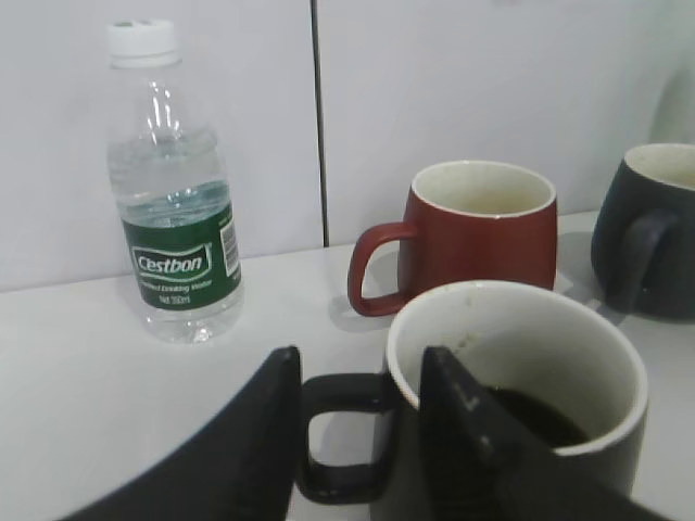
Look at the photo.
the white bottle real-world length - 17.2 cm
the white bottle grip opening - 5.7 cm
